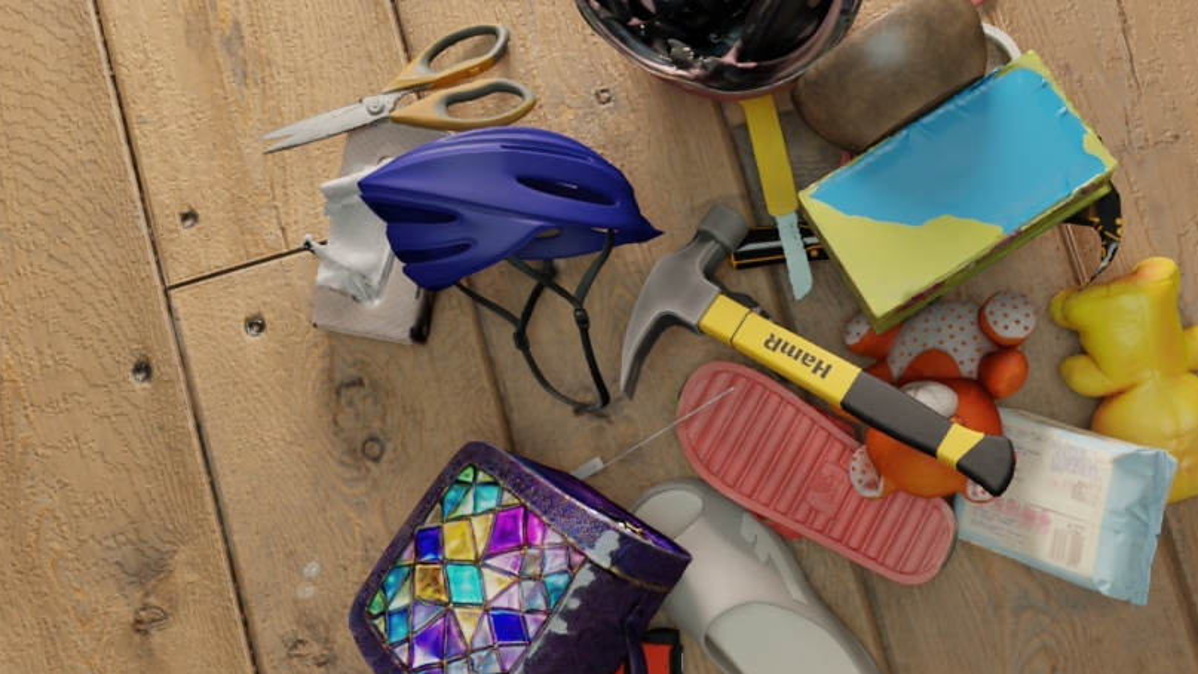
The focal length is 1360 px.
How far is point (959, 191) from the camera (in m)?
1.013
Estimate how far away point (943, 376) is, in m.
1.006
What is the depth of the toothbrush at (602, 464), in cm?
107.9
